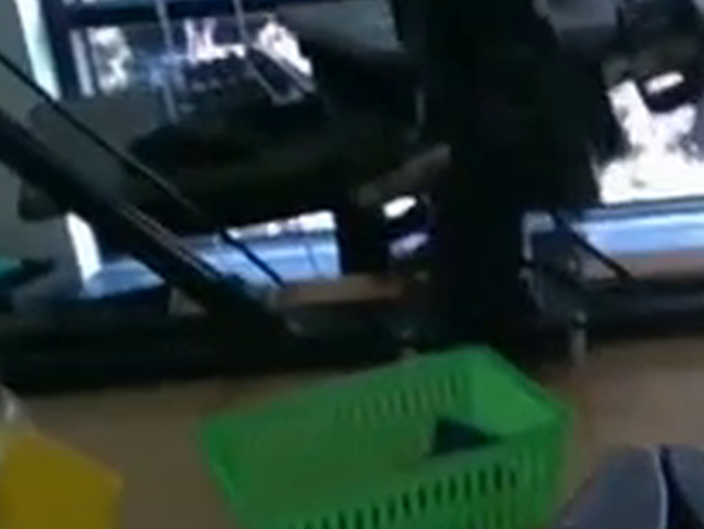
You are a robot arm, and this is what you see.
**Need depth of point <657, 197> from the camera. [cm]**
Approximately 329.1 cm

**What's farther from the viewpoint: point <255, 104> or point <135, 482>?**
Point <255, 104>

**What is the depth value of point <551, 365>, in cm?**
Approximately 67.5 cm

